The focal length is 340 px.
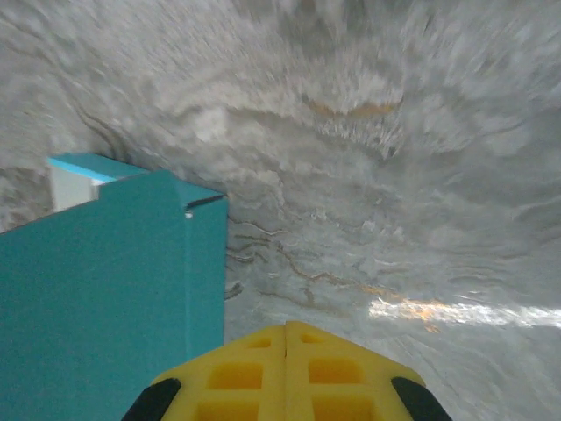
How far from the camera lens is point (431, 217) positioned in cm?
12.3

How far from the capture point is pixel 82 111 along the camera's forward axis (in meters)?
0.235

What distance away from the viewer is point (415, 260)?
0.130 m

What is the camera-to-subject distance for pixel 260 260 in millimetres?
175

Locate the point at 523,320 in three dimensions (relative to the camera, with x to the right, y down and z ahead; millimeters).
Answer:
(82, 37, 114)

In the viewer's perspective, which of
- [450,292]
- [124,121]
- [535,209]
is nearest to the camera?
[535,209]

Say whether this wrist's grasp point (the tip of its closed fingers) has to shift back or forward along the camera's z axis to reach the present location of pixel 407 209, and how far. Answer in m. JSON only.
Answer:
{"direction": "forward", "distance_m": 0.034}

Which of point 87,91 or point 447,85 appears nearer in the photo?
point 447,85

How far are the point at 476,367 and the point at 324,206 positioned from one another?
84 millimetres

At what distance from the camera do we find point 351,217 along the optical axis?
140 mm

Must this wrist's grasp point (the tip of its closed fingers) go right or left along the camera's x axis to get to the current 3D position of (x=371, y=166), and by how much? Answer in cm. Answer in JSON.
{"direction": "right", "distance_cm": 3.3}

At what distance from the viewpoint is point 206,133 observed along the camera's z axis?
6.88 inches

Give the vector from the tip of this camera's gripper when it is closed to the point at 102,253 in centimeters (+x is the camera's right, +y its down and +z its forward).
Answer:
(-6.1, -2.1, 2.1)

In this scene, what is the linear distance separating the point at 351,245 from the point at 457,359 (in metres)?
0.059

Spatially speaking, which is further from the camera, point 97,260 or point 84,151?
point 84,151

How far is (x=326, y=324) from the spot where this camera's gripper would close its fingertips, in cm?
7.3

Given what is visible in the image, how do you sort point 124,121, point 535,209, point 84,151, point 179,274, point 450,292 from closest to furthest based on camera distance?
point 535,209
point 450,292
point 179,274
point 124,121
point 84,151

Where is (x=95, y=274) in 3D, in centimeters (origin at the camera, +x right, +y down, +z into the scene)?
(-6.2, 2.1, 11.4)

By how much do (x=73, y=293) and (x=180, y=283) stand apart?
0.052m

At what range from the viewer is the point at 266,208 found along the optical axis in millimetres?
164

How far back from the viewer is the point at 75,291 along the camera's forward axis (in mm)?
108

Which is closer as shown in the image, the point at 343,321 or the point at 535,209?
the point at 535,209

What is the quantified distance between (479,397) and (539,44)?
4.82 inches

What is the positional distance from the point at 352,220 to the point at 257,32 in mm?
89

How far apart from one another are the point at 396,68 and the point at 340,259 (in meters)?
0.078

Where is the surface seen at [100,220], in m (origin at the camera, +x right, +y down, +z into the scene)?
(-0.060, 0.003, 0.112)

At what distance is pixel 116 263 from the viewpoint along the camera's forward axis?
0.121 meters
